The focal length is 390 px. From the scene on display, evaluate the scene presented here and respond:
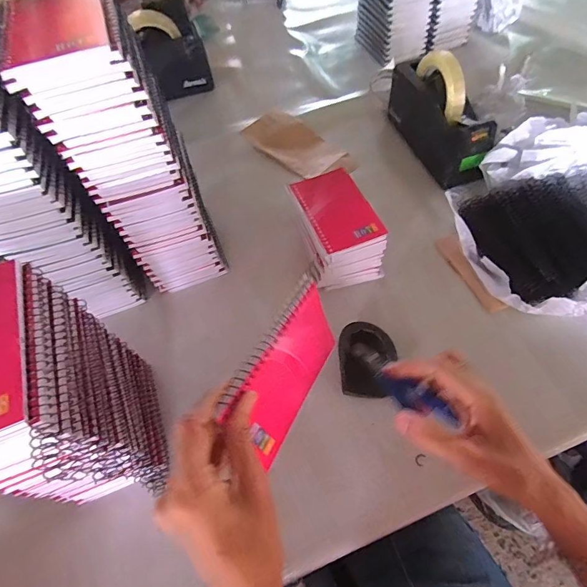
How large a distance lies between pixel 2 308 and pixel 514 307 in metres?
0.506

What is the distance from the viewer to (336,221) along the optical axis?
0.488 m

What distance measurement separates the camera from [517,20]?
0.795 metres

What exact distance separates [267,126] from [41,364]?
20.42 inches

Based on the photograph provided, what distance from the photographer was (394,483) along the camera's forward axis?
385 mm

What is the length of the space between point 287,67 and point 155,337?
54.7 cm

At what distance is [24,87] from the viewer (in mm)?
327

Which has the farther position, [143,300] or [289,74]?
[289,74]

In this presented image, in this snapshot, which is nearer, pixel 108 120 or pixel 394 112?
pixel 108 120

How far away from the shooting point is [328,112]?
2.254 feet

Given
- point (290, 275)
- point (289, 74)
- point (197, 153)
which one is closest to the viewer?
point (290, 275)

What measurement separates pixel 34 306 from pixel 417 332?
374 millimetres

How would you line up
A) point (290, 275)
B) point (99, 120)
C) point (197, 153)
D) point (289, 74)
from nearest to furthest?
point (99, 120), point (290, 275), point (197, 153), point (289, 74)

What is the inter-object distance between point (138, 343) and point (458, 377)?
36.8 cm

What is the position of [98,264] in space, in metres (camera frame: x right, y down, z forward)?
(-0.216, -0.031, 0.456)

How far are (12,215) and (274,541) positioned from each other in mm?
368

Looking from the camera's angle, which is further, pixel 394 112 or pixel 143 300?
pixel 394 112

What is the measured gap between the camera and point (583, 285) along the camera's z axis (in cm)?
42.2

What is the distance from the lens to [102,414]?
1.046ft

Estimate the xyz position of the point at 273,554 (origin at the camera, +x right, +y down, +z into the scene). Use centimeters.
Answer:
(-1.2, 16.1, 23.5)

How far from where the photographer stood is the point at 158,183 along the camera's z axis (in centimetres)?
42.2

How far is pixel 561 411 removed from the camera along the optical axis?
40.2cm

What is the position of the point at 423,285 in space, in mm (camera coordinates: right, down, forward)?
(168, -10, 500)
